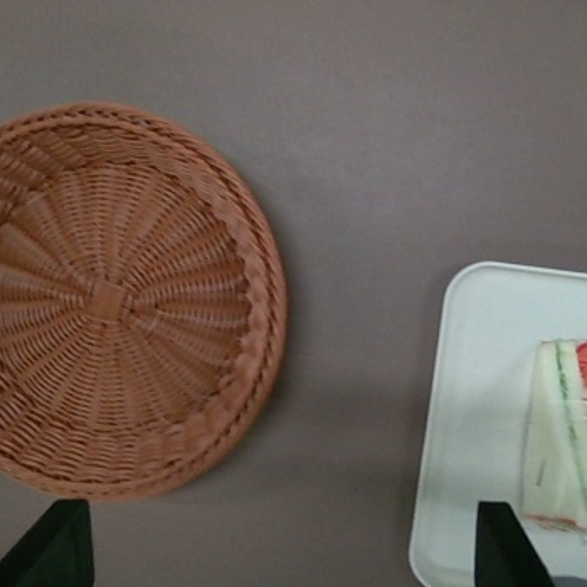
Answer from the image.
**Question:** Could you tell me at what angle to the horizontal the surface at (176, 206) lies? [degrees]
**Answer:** 7°

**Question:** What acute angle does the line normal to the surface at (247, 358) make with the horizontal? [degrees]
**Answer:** 33°

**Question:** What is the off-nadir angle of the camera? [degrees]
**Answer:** 9°

